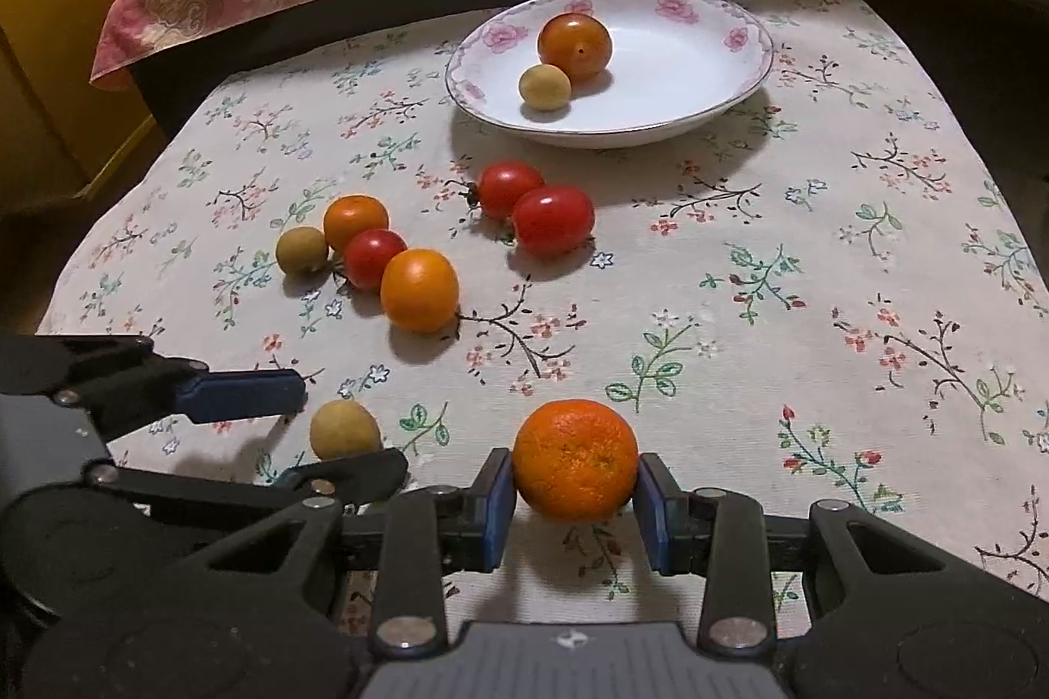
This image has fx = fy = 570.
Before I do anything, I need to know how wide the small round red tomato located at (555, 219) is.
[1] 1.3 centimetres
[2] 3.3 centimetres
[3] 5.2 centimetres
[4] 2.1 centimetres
[2] 3.3 centimetres
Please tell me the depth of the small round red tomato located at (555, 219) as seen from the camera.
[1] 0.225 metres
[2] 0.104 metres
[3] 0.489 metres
[1] 0.225 metres
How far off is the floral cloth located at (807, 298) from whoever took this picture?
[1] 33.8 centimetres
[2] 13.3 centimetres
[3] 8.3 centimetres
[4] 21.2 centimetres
[4] 21.2 centimetres
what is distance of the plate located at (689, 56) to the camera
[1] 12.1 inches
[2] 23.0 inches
[1] 12.1 inches
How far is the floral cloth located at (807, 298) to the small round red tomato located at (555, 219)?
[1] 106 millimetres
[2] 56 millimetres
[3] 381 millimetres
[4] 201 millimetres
[1] 106 millimetres
